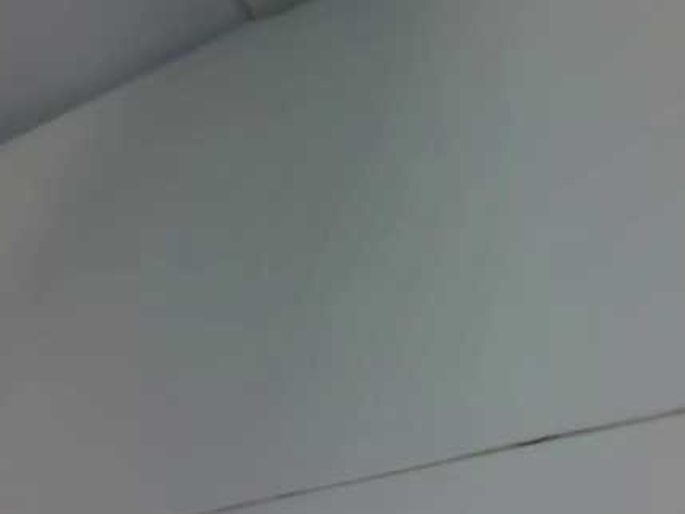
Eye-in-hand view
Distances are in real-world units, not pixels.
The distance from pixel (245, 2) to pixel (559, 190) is 20.4 in.
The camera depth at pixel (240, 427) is 17.5 in.
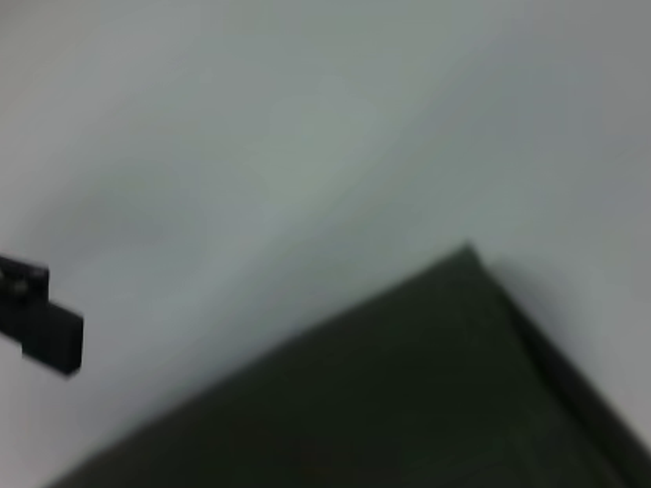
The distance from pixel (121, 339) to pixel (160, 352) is 0.9 in.
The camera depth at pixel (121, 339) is 16.8 in.
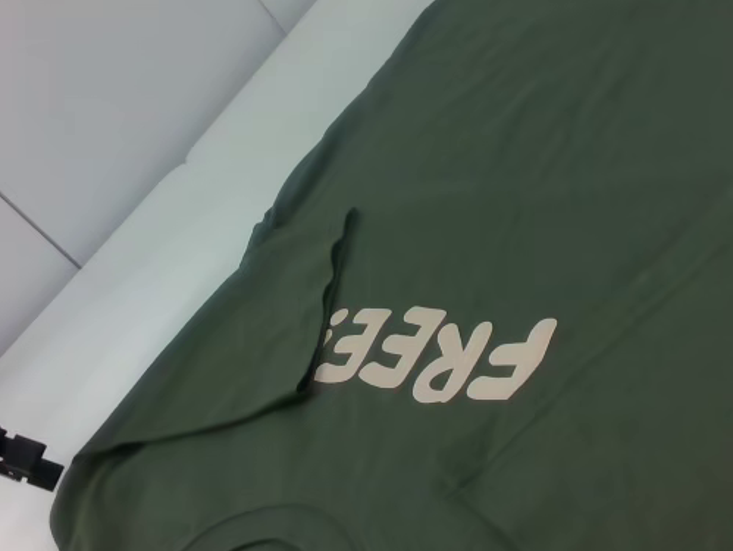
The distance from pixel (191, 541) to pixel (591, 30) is 15.7 in.
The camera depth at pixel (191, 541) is 17.6 in.
